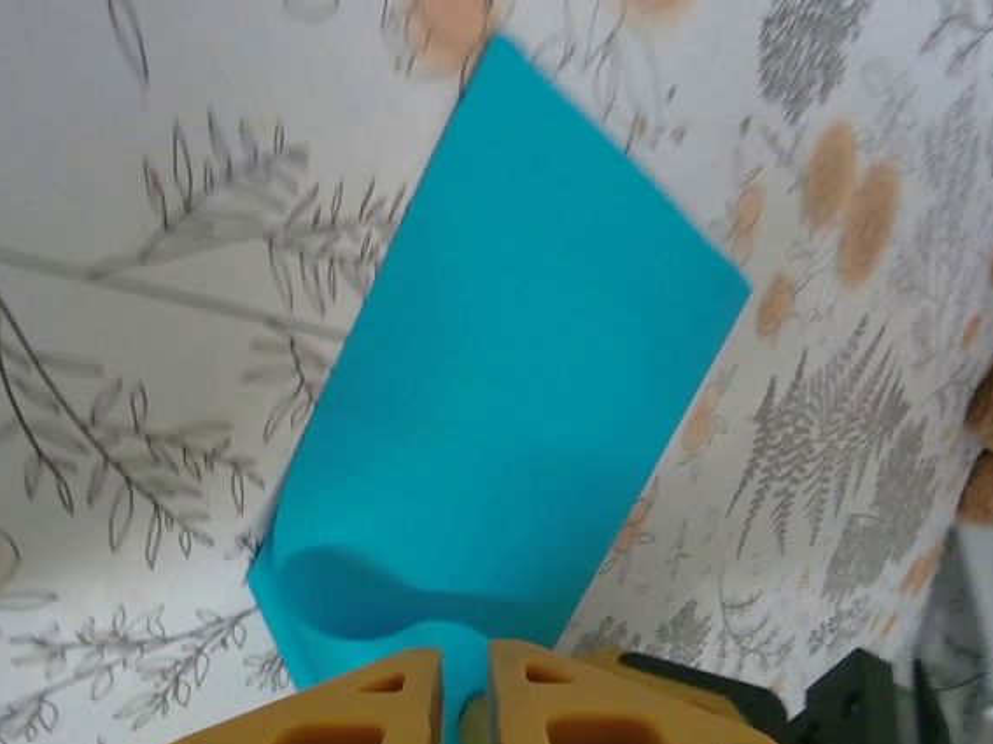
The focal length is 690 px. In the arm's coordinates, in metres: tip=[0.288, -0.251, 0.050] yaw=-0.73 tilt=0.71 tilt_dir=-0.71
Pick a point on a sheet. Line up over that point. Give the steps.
Sheet: at (512, 403)
Spot straight below the gripper: (316, 549)
Error right in the image ≈ 0.046 m
Error up in the image ≈ 0.016 m
Image right, in the arm's axes = (cos(yaw), sin(yaw)) = (cos(-0.73), sin(-0.73)) = (0.745, -0.667)
Image up, in the arm's axes = (-sin(yaw), cos(yaw)) = (0.667, 0.745)
Move = error right · image right + error up · image up = 0.046 · (0.745, -0.667) + 0.016 · (0.667, 0.745) = (0.045, -0.019) m
Target = tip + move = (0.288, -0.251) + (0.045, -0.019) = (0.333, -0.270) m
Length of the move = √(0.045² + (-0.019)²) = 0.049 m
Lined up to begin with (within 0.02 m)? 0.049 ≥ 0.02, so no
